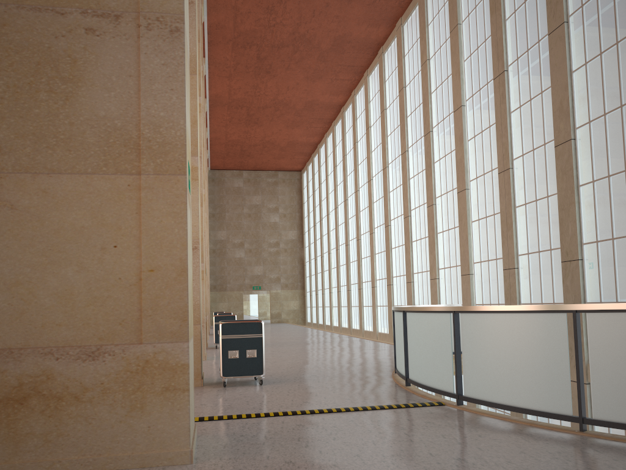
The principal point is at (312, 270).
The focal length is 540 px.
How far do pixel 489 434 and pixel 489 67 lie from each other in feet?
55.4

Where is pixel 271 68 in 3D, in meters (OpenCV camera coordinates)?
(-2.73, -13.15, 35.21)

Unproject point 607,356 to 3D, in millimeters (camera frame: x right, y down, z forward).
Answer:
(3928, 1146, 7218)

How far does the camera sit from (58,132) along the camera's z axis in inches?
257

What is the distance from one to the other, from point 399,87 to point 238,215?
33975 mm

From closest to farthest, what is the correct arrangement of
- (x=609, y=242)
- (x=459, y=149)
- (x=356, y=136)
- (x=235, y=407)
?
(x=235, y=407) → (x=609, y=242) → (x=459, y=149) → (x=356, y=136)

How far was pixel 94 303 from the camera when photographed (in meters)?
6.48

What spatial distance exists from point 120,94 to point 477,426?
22.1 ft

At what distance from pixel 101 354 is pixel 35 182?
2.20 metres

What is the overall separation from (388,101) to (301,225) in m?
30.9

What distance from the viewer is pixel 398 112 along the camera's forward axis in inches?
1195

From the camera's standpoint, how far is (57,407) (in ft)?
20.6

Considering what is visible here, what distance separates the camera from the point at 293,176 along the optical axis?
62096 mm

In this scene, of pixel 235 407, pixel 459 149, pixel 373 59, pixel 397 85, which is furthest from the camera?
pixel 373 59

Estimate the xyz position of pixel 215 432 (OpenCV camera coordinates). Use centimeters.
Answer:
(-146, 243, 812)

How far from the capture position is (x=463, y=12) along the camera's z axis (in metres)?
22.5

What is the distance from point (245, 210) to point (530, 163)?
45644mm

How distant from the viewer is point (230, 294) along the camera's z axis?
2364 inches

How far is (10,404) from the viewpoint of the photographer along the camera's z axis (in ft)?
20.4

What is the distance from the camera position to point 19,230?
6.38m

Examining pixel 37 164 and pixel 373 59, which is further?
pixel 373 59

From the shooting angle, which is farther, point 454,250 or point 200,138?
point 454,250
